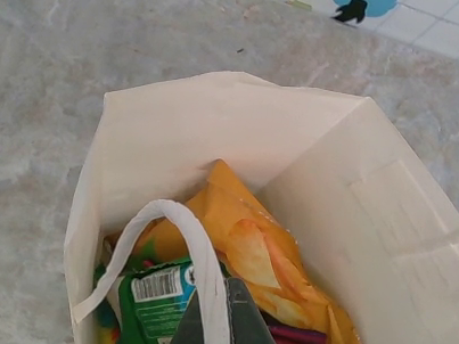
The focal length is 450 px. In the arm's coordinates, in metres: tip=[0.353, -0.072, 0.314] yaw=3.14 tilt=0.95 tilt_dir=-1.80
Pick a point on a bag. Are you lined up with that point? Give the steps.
Bag: at (384, 242)
Going straight down, the gripper lands at: (121, 336)
Offset right in the picture: about 0.107 m
Offset up in the picture: about 0.038 m
Picture right, in the arm's axes = (cos(yaw), sin(yaw)) = (cos(3.14), sin(3.14)) = (-1.000, 0.002)
Picture up, in the arm's axes = (-sin(yaw), cos(yaw)) = (-0.002, -1.000)
Move = offset right * picture right + offset up * picture up = 0.107 * (-1.000, 0.002) + 0.038 * (-0.002, -1.000) = (-0.107, -0.038) m
New position = tip + move = (0.353, -0.072) + (-0.107, -0.038) = (0.246, -0.110) m
Distance to move = sqrt((-0.107)^2 + (-0.038)^2) = 0.114 m
Lined up (within 0.02 m)? 0.114 >= 0.02, so no
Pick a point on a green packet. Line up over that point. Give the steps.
Green packet: at (139, 317)
Going straight down, the gripper lands at: (121, 336)
Offset right in the picture: about 0.010 m
Offset up in the picture: about 0.011 m
Picture right, in the arm's axes = (cos(yaw), sin(yaw)) = (cos(3.14), sin(3.14)) = (-1.000, 0.002)
Picture up, in the arm's axes = (-sin(yaw), cos(yaw)) = (-0.002, -1.000)
Move = offset right * picture right + offset up * picture up = 0.010 * (-1.000, 0.002) + 0.011 * (-0.002, -1.000) = (-0.010, -0.011) m
New position = tip + move = (0.353, -0.072) + (-0.010, -0.011) = (0.343, -0.083) m
Distance to move = sqrt((-0.010)^2 + (-0.011)^2) = 0.015 m
Lined up to begin with (within 0.02 m)? 0.015 < 0.02, so yes
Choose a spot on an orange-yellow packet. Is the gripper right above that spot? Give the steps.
Orange-yellow packet: at (255, 248)
Going straight down, the gripper lands at: (121, 336)
Offset right in the picture: about 0.071 m
Offset up in the picture: about 0.048 m
Picture right, in the arm's axes = (cos(yaw), sin(yaw)) = (cos(3.14), sin(3.14)) = (-1.000, 0.002)
Picture up, in the arm's axes = (-sin(yaw), cos(yaw)) = (-0.002, -1.000)
Move = offset right * picture right + offset up * picture up = 0.071 * (-1.000, 0.002) + 0.048 * (-0.002, -1.000) = (-0.071, -0.048) m
New position = tip + move = (0.353, -0.072) + (-0.071, -0.048) = (0.282, -0.120) m
Distance to move = sqrt((-0.071)^2 + (-0.048)^2) = 0.086 m
Lined up (within 0.02 m)? 0.086 >= 0.02, so no
